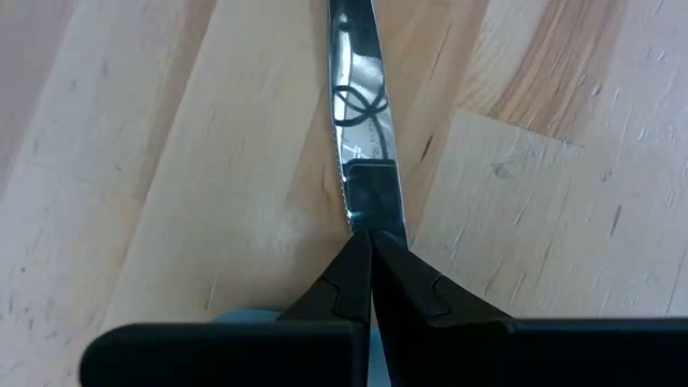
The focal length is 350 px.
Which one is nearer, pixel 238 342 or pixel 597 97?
pixel 238 342

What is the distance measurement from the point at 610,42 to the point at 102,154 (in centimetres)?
16.9

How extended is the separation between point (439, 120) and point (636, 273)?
0.078m

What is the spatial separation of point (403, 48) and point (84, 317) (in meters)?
0.135

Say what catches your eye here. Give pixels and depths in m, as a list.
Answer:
- blade (360, 129): 0.110 m

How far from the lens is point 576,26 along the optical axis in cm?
11.2

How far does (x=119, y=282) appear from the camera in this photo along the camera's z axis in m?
0.112

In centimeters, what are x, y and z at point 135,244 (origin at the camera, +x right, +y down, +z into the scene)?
(-6.7, 1.7, 11.3)

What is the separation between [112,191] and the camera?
0.114 meters

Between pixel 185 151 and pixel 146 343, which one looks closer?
pixel 146 343

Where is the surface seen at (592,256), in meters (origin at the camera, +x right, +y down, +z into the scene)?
(0.078, 0.021, 0.109)

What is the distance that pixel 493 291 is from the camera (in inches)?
4.29

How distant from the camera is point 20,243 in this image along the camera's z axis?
11.4cm

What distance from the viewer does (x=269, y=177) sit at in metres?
0.112

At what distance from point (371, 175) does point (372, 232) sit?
0.058ft

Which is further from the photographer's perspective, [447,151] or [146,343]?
[447,151]

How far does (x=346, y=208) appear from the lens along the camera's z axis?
10.9 centimetres

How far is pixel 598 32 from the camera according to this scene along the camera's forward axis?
112mm
